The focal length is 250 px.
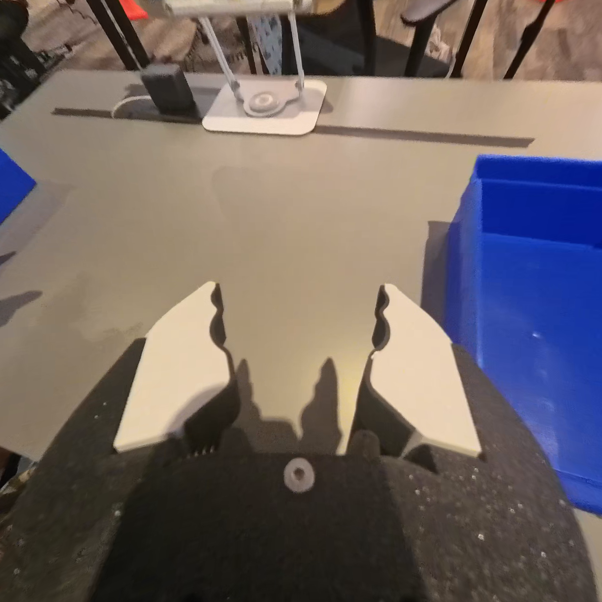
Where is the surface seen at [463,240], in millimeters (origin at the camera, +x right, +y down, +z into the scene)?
(167, -62, 259)

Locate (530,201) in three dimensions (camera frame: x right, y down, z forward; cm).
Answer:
(25.9, -11.3, 28.5)

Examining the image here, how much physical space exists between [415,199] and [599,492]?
35.0 cm

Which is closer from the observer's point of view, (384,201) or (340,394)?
(340,394)

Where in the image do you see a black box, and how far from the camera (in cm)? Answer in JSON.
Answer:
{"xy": [166, 86], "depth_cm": 49.1}

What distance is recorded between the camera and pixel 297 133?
455 millimetres

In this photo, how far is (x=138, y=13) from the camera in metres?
2.586

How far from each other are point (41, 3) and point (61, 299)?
5455mm

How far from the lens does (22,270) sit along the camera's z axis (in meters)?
0.396

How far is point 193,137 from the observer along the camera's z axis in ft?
1.604

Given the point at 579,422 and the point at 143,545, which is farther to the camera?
the point at 579,422

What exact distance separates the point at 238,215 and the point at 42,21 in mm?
4904

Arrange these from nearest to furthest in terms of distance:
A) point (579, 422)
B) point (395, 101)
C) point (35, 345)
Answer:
point (579, 422) < point (35, 345) < point (395, 101)

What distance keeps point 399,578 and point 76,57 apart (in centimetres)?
400.1

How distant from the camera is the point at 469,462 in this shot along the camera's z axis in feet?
0.183

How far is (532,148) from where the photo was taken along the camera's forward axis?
0.389m

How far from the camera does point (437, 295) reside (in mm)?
310

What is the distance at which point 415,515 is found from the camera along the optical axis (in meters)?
0.044
